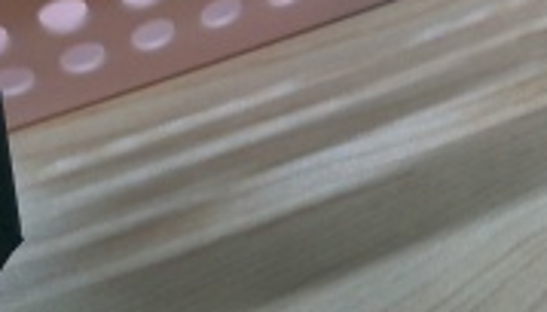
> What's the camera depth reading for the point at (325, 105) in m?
~0.155 meters
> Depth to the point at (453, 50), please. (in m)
~0.161 meters
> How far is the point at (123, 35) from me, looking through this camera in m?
~0.132 meters
